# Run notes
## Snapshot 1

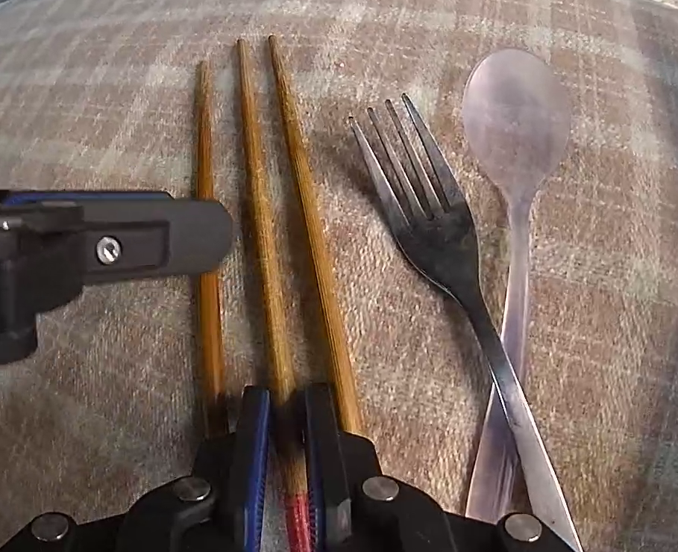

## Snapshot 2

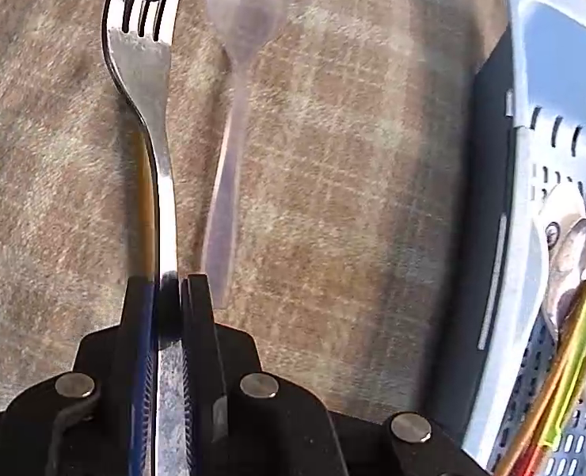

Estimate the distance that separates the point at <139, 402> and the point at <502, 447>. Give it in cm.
approx. 20.8 centimetres

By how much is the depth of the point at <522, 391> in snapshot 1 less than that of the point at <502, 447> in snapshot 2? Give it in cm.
10.4 centimetres

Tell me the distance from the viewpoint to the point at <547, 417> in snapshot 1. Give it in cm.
approx. 11.0 centimetres

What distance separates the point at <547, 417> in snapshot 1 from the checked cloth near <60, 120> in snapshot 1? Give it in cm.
approx. 23.3 centimetres

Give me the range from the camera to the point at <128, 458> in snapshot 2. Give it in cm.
approx. 6.7 centimetres

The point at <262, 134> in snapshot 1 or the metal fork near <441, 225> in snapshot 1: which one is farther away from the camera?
the point at <262, 134> in snapshot 1

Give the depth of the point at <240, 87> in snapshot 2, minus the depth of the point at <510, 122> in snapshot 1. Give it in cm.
4.8 centimetres

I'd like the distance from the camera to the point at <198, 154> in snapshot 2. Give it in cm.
approx. 17.9 centimetres

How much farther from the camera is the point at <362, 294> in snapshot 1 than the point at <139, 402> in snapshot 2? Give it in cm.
5.2 centimetres

